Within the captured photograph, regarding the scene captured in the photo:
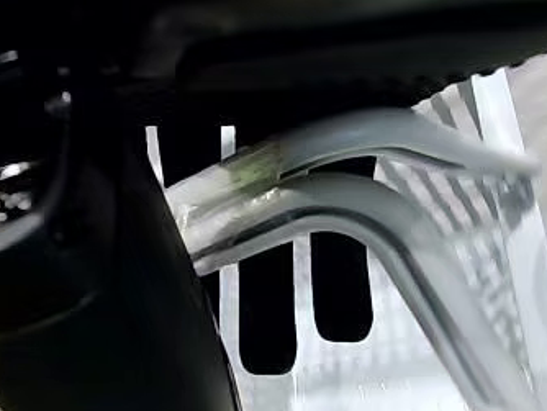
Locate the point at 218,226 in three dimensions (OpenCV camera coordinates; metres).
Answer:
(-0.011, 0.004, 0.102)

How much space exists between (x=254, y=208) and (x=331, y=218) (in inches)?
0.61

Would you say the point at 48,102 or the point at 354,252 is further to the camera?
the point at 354,252

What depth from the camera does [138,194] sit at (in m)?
0.059

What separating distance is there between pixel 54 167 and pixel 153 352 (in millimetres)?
25

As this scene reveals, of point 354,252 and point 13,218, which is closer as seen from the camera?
point 13,218

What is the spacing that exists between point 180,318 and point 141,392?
1.1 centimetres

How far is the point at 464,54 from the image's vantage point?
0.220 feet

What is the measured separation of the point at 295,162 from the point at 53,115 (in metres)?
0.052

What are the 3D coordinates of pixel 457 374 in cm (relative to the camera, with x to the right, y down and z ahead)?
(4.3, 3.9, 11.6)

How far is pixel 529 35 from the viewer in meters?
0.065

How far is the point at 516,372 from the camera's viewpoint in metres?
0.116

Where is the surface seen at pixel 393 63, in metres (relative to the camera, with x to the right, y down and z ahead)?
(0.015, -0.018, 0.068)

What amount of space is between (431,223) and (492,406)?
5.2cm

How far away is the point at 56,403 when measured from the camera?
0.056m

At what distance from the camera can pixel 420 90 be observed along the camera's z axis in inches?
3.16

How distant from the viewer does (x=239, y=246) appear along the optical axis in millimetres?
102

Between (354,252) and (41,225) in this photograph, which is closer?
(41,225)

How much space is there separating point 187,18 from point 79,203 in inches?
0.92

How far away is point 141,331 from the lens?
0.058m

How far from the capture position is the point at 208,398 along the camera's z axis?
68 mm
